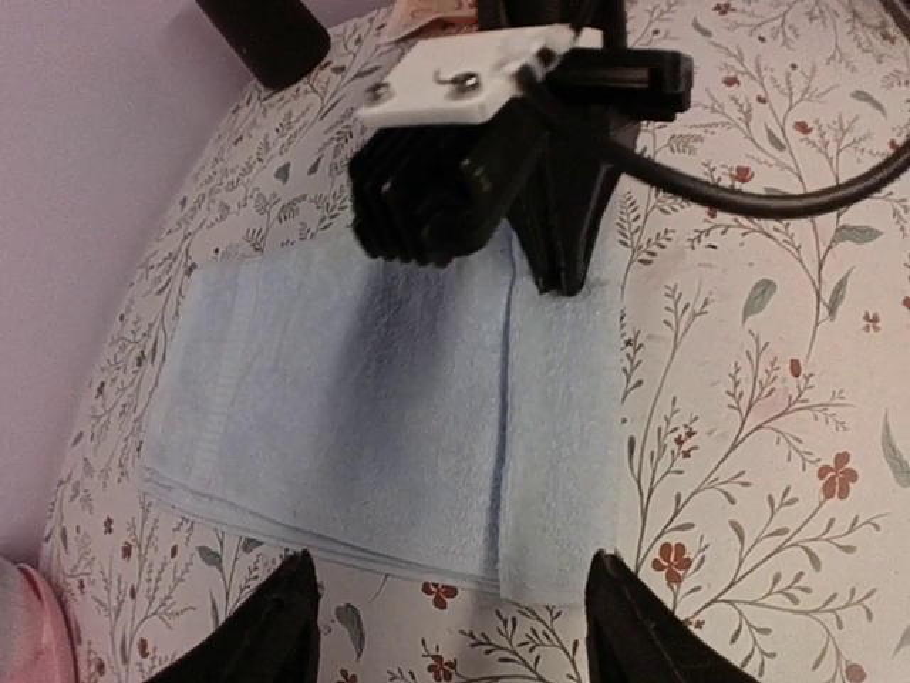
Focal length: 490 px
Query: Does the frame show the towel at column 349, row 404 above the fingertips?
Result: yes
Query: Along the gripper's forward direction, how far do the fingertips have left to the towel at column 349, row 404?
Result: about 14 centimeters
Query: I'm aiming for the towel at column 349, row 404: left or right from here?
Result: left
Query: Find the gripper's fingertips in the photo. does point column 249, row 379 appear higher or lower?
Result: higher
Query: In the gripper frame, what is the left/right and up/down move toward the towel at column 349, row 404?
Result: 5 centimeters left and 5 centimeters down
